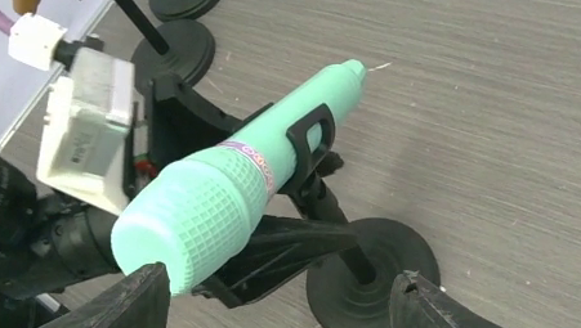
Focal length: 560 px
The surface at [496, 305] lies at roughly 42.1 centimeters from the camera.
The real-world distance between the surface at [457, 1] and the surface at [423, 89] is approximately 10.8 centimeters.
Looking through the camera, the surface at [384, 170] is about 51.4 centimeters away.
Checking the surface at [546, 17] against the surface at [267, 136], the farther from the camera turns out to be the surface at [546, 17].
From the viewpoint of this photo, the surface at [457, 1] is 58.1 centimeters away.
Measured from the camera, the surface at [421, 121] is 52.6 centimeters away.
The picture puts the surface at [423, 89] at a depth of 54.4 centimeters.
